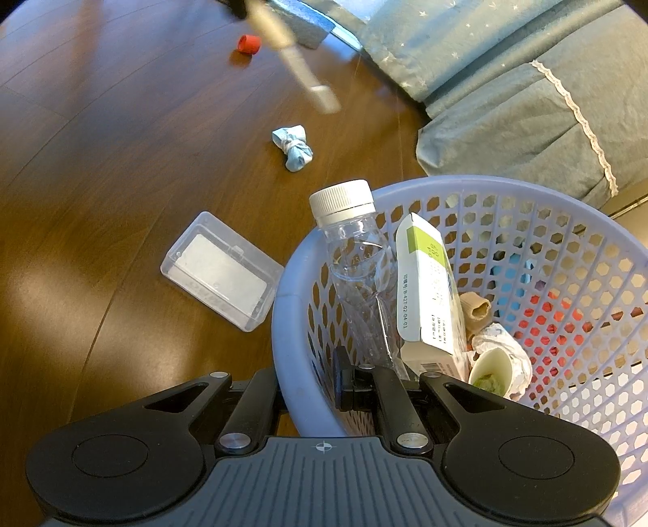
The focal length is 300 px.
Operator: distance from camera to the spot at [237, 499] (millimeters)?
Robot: 43 millimeters.
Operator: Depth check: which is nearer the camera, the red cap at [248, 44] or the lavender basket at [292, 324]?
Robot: The lavender basket.
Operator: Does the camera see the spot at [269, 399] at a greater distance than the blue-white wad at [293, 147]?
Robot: No.
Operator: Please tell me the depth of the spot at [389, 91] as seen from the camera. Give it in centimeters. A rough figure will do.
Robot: 69 centimeters.
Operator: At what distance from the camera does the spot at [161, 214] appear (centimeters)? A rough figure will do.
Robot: 21 centimeters.
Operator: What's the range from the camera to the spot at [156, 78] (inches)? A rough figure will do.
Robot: 10 inches.
